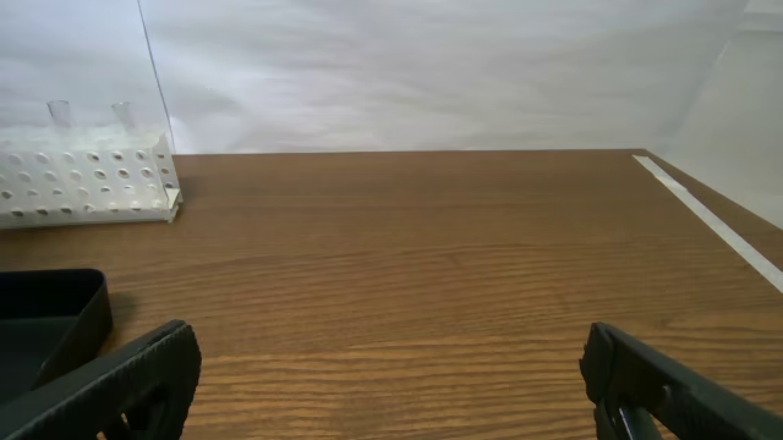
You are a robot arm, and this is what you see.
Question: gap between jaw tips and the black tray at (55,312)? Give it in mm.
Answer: Around 345 millimetres to the black tray.

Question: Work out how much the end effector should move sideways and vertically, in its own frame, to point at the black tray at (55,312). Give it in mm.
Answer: Go 269 millimetres to the left and 138 millimetres down.

